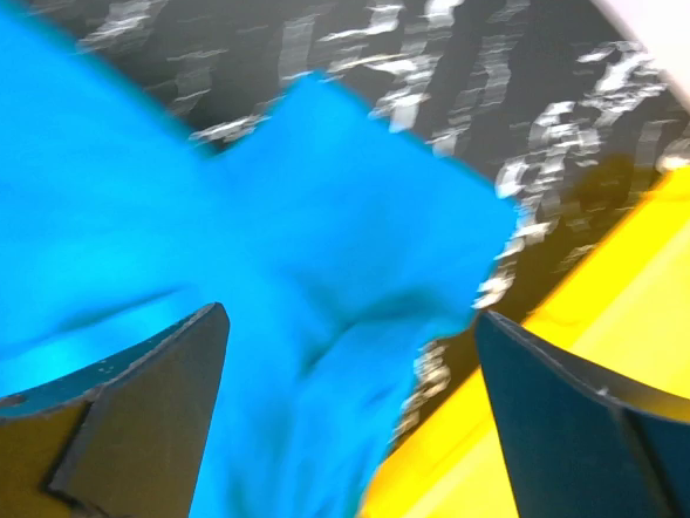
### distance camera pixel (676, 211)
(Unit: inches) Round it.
Around 12 in

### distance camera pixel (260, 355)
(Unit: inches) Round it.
Around 10 in

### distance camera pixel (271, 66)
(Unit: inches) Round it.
Around 10 in

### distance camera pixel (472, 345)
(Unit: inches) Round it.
Around 12 in

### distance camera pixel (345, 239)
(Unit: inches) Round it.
Around 11 in

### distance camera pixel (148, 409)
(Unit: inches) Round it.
Around 4 in

